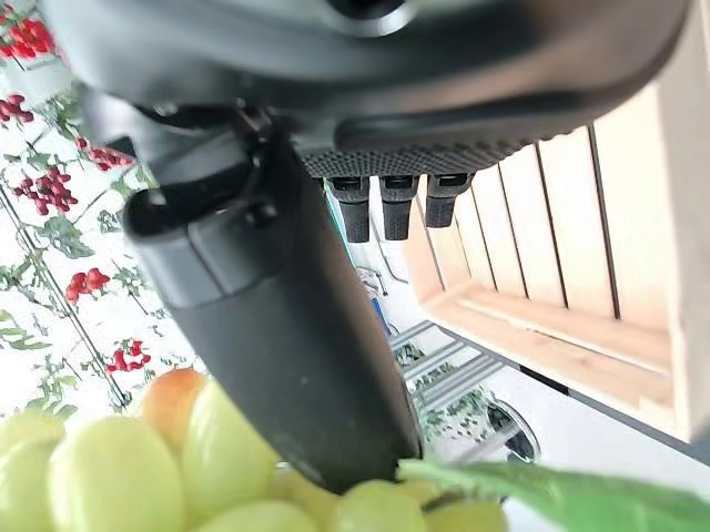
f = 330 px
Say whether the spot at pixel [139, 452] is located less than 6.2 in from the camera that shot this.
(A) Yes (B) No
A
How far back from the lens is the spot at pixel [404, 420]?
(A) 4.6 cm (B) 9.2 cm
B
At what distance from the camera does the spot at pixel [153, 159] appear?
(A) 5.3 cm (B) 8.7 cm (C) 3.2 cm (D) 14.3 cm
A
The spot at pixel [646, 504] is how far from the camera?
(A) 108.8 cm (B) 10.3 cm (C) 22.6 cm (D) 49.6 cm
B
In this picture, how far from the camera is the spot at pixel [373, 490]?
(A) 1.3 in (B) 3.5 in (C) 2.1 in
B
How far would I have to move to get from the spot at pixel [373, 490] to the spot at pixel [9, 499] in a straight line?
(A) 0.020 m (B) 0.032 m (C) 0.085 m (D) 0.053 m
C
